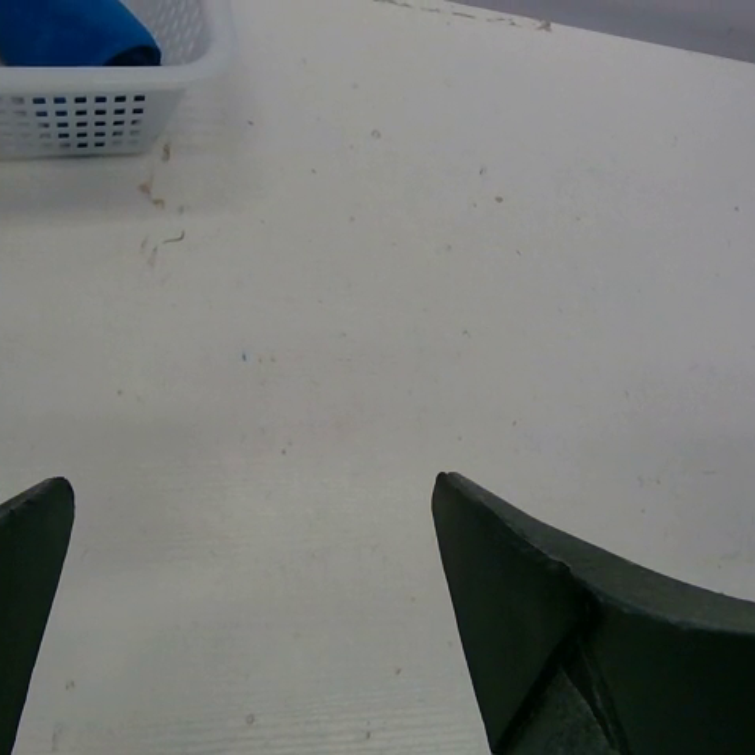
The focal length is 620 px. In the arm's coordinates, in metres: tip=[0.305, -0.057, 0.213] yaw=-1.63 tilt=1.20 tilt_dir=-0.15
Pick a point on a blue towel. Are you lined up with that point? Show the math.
Blue towel: at (32, 32)
Going straight down, the gripper lands at: (186, 552)
Gap right in the image ≈ -0.109 m
Gap up in the image ≈ 0.277 m
Image right, in the arm's axes = (cos(yaw), sin(yaw)) = (cos(-1.63), sin(-1.63)) = (-0.059, -0.998)
Image up, in the arm's axes = (-sin(yaw), cos(yaw)) = (0.998, -0.059)
Move = gap right * image right + gap up * image up = -0.109 * (-0.059, -0.998) + 0.277 * (0.998, -0.059) = (0.283, 0.092) m
New position = tip + move = (0.305, -0.057) + (0.283, 0.092) = (0.588, 0.035) m
Distance to move = sqrt(0.283^2 + 0.092^2) = 0.298 m
Lined up (within 0.02 m)? 0.298 >= 0.02, so no
